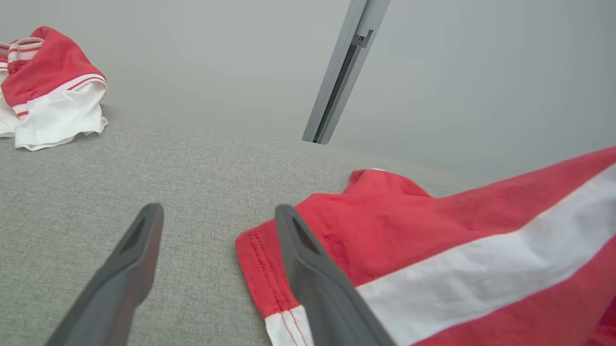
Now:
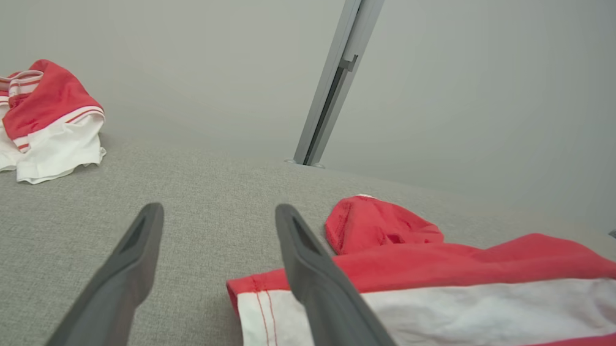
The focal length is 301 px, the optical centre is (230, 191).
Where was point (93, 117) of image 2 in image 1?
[94, 84]
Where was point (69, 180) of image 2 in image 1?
[69, 148]
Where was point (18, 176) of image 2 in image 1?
[16, 143]
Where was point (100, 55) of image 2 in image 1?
[104, 28]
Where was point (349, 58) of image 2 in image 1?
[363, 33]
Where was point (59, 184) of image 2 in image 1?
[58, 152]
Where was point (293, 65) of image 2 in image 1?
[304, 40]
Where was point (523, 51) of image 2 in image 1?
[546, 30]
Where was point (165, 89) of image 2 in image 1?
[171, 64]
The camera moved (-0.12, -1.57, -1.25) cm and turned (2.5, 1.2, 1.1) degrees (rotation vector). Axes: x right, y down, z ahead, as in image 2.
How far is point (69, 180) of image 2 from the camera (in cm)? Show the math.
Same point in image 1: (69, 148)
Lens distortion: small
Corrected for the turn = (69, 148) rotated by (-2.5, -1.2, -1.1) degrees = (61, 164)
Disparity in y = 164 − 180 = -16 px
Pixels from centre = 164 − 191 = -27 px
Depth = (focal length × move down − pixels from centre × move ahead) / disparity = (301 × (-1.57) − (-27) × (-1.25)) / (-16) = (-472.57 − 33.75) / (-16) = -506.32 / (-16) = 31.6 cm
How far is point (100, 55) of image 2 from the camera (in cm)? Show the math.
Same point in image 1: (104, 28)
Lens distortion: small
Corrected for the turn = (104, 28) rotated by (-2.5, -1.2, -1.1) degrees = (96, 46)
Disparity in y = 46 − 55 = -9 px, too small to triangulate
Estimated depth ≈ 63.5 cm
